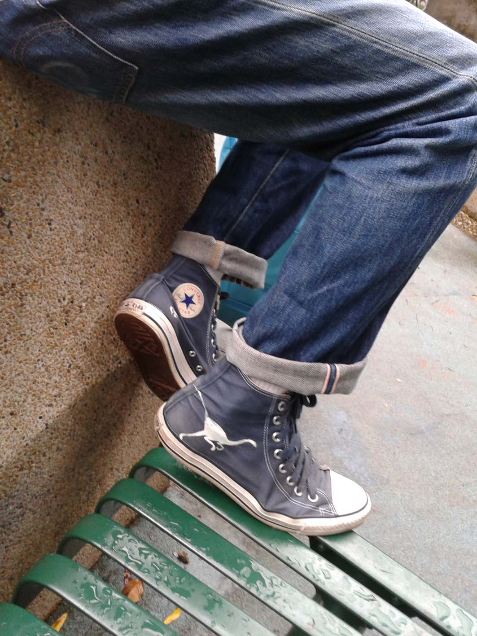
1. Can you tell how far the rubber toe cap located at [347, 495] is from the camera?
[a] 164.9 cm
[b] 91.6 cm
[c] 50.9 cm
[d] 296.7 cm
b
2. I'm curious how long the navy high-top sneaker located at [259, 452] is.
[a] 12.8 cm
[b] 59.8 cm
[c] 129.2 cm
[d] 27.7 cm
d
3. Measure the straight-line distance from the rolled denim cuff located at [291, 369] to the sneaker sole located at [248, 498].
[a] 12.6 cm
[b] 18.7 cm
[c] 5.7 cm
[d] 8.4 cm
b
